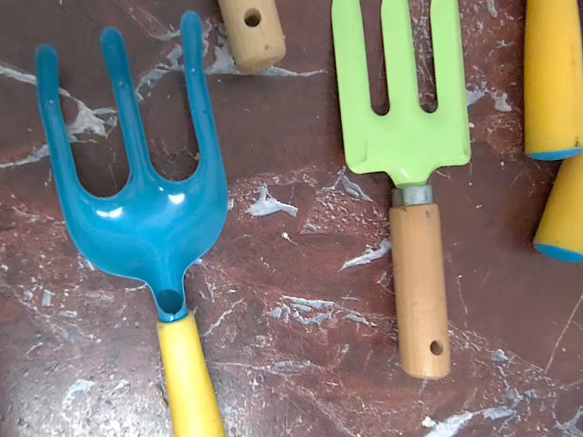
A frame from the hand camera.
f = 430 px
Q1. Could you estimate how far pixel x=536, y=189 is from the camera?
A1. I'd say 269 mm.

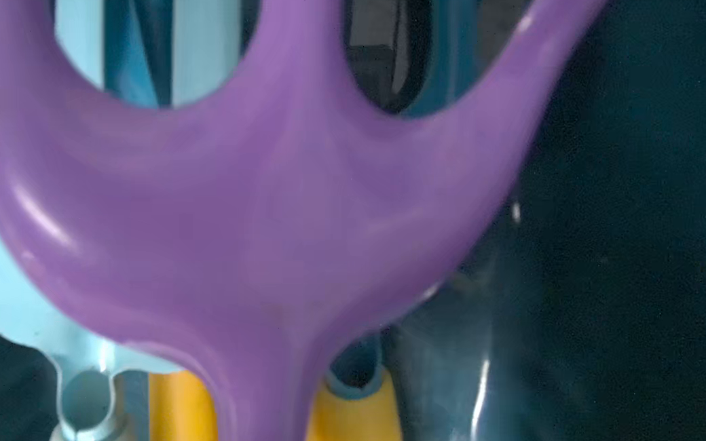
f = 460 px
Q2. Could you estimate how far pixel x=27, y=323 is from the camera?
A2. I'd say 85 mm.

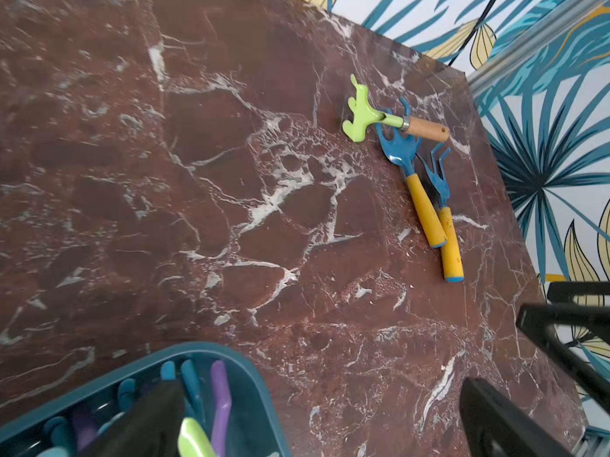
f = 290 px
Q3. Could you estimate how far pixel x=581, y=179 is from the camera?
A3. I'd say 534 mm.

